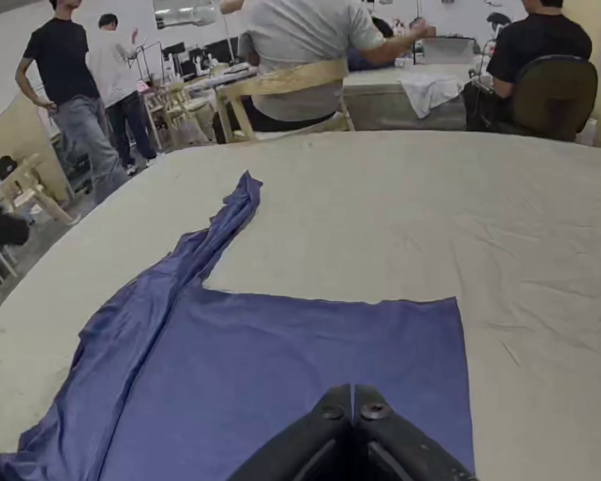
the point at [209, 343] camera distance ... 39.0 cm
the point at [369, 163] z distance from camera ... 73.0 cm
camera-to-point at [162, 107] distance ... 329.8 cm
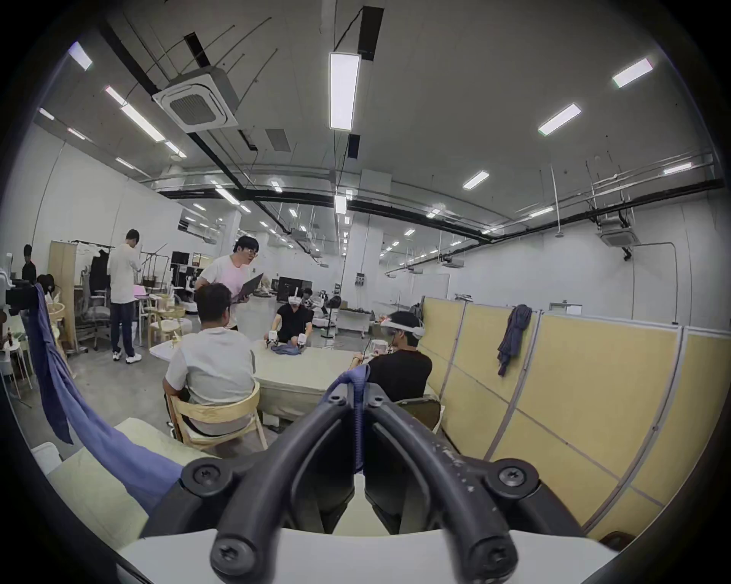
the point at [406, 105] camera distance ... 335.8 cm
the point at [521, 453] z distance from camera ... 86.6 cm
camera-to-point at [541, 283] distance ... 571.7 cm
